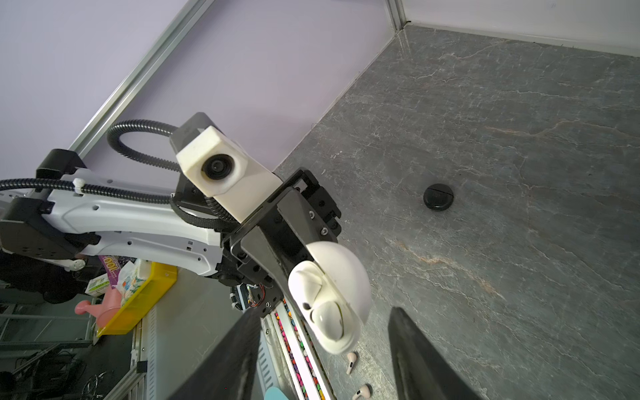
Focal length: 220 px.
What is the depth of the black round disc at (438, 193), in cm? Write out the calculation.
Physical size ≈ 4.8 cm
Edges: (438, 183), (438, 210)
Apparent size = 210 − 183 = 27 px
Distance = focal length × physical size ÷ apparent size = 220 × 4.8 ÷ 27 = 39.1 cm
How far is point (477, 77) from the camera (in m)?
0.485
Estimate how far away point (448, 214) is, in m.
0.401
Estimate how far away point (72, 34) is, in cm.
42.5
